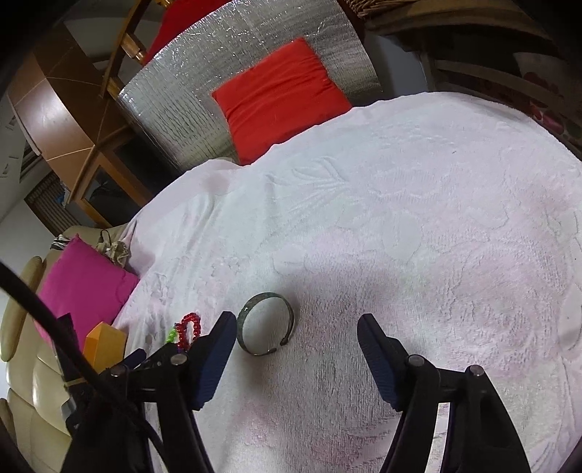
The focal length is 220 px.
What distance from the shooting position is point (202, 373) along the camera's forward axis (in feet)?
0.227

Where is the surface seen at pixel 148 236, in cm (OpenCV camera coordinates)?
(-43.1, -5.6, 55.7)

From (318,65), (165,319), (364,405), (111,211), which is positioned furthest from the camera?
(111,211)

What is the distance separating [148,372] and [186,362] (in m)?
0.020

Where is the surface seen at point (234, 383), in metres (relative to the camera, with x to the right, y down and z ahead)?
(-0.055, 0.117, 0.175)

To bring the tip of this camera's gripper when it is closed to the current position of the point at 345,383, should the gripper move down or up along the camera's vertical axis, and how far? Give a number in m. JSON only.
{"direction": "down", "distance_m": 0.053}

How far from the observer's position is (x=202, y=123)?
2.546 feet

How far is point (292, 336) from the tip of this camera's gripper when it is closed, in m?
0.058

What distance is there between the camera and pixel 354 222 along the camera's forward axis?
21.8cm

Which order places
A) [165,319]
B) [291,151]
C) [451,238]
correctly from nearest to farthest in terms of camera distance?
[451,238]
[165,319]
[291,151]

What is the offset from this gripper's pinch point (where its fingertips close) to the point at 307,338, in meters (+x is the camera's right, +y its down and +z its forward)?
(0.010, 0.030, 0.042)

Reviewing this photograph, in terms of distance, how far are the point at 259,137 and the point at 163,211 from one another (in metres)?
0.361

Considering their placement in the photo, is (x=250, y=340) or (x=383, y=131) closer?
(x=250, y=340)

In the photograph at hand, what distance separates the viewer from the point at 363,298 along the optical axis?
16.7 cm

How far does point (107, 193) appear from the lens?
73.8 centimetres

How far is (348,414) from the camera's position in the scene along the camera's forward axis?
0.119 m

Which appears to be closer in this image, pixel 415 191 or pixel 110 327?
pixel 415 191

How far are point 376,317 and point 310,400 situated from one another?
0.258ft

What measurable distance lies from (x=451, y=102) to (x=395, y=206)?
1.116 feet

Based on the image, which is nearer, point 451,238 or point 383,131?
point 451,238

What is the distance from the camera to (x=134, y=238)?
22.77 inches

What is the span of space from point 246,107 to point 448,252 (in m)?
0.743

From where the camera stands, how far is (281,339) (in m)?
0.182

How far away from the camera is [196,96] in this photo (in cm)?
67.1

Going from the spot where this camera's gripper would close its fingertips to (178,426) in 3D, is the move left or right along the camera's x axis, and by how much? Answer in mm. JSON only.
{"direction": "left", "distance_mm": 33}

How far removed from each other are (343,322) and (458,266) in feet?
0.339

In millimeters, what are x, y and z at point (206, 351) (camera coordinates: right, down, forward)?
(-36, 39, 81)
